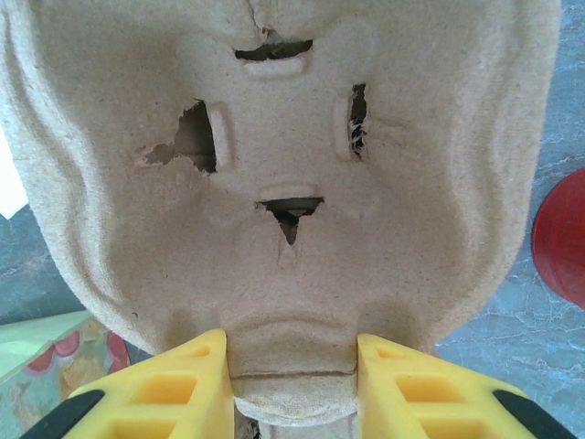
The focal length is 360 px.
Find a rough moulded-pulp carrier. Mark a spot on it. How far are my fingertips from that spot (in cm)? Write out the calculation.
Where the fingertips would meet: pixel (297, 350), depth ≈ 9.3 cm
Rough moulded-pulp carrier: pixel (274, 183), depth ≈ 11.5 cm
Ahead = object depth - fingertip depth = 11.5 - 9.3 = 2.2 cm
Right of the fingertips ≈ -0.7 cm
Down from the fingertips ≈ -4.6 cm
Total distance = sqrt(ahead^2 + right^2 + down^2) = sqrt(2.2^2 + (-0.7)^2 + (-4.6)^2) = 5.1 cm
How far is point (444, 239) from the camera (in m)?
0.086
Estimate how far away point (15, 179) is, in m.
0.167
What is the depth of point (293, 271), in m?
0.097
